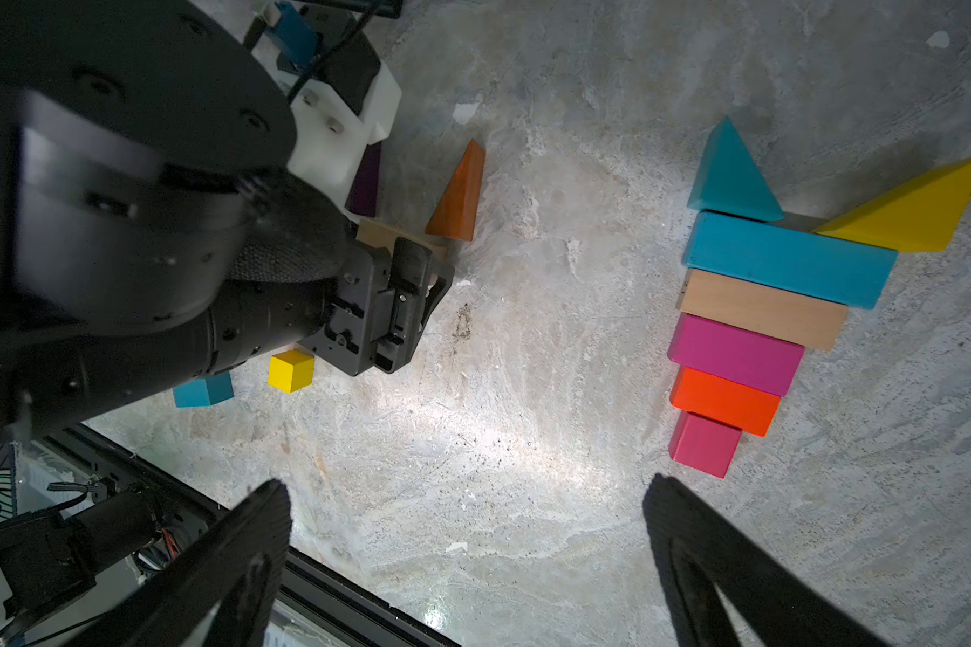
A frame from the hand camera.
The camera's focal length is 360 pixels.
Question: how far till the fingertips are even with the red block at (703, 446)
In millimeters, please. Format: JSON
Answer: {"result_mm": 103}

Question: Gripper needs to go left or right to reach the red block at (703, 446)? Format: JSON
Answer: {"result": "right"}

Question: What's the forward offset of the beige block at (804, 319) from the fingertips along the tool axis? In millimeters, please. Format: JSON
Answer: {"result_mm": 118}

